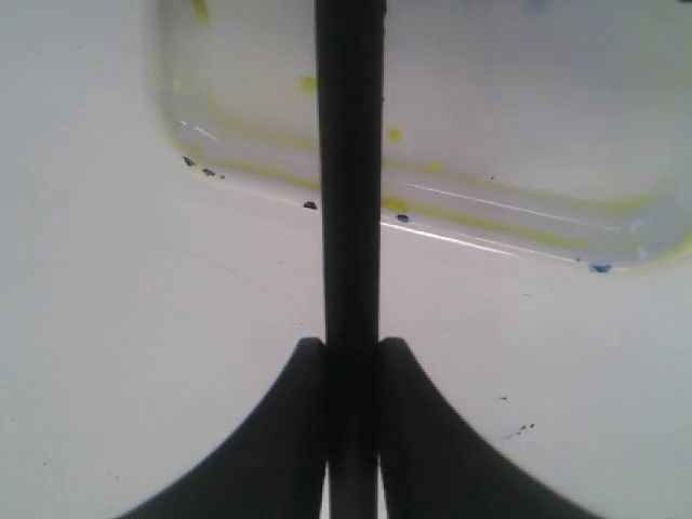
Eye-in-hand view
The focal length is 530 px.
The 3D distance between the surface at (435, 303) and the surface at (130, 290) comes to 0.148 m.
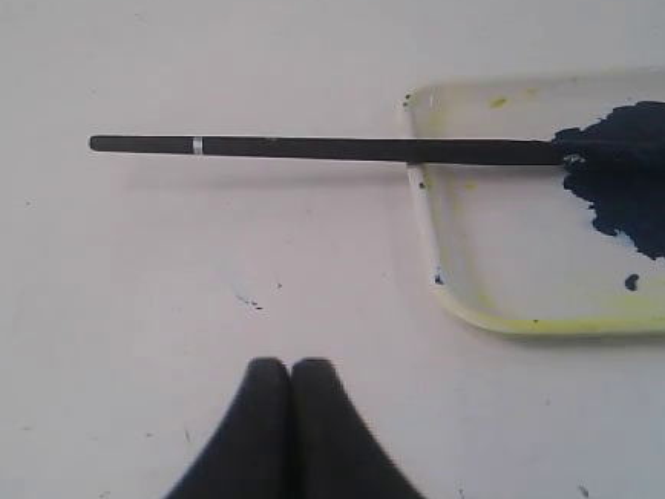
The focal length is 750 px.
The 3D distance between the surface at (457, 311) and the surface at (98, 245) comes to 0.173 m.
